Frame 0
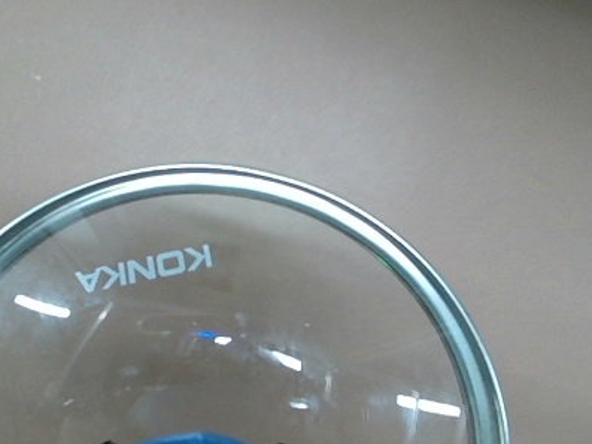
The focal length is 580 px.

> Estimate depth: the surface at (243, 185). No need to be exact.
Estimated at 173 mm.
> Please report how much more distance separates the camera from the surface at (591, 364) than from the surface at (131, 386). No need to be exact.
Something like 217 mm.
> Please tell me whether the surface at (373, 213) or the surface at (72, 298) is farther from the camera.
the surface at (373, 213)
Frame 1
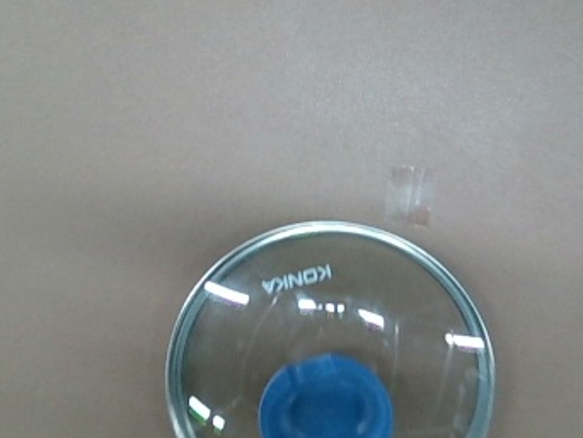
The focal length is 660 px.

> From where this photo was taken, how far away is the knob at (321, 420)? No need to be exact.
Around 302 mm.
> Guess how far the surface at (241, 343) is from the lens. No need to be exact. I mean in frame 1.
Around 353 mm.
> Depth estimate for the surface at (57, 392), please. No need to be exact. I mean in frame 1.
Roughly 366 mm from the viewpoint.
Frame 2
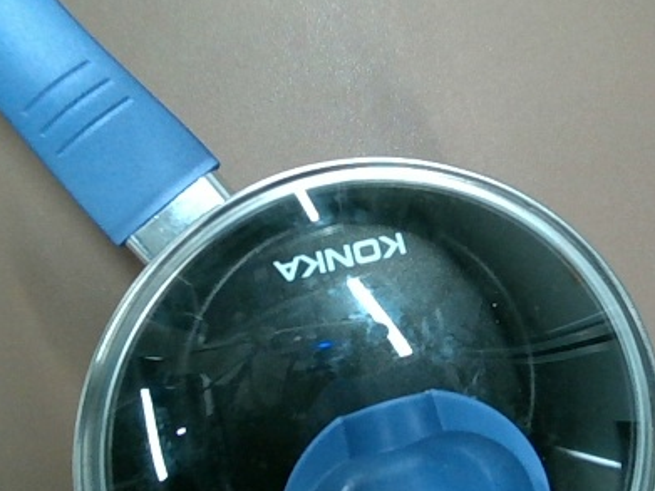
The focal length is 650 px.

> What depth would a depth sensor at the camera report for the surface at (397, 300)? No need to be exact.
Depth: 186 mm.
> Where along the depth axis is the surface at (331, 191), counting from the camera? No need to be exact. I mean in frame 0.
Approximately 365 mm.
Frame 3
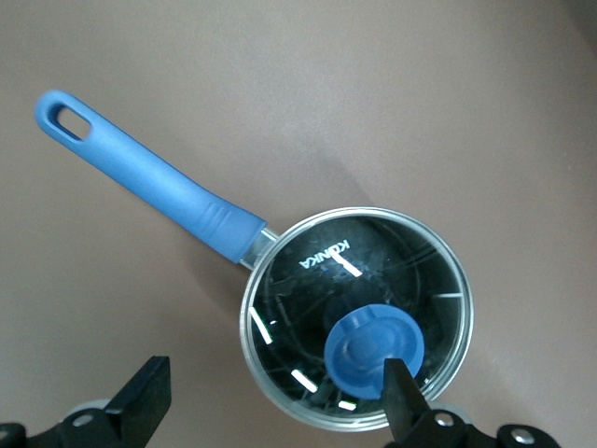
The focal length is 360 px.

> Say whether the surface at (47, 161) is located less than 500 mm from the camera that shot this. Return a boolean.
true
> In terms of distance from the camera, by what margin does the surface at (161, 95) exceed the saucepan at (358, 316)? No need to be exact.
Looks like 105 mm.
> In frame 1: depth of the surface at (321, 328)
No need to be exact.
Roughly 348 mm from the viewpoint.
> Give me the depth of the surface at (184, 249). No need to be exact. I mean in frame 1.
Close to 352 mm.
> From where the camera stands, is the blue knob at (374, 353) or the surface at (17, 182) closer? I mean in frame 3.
The blue knob at (374, 353).
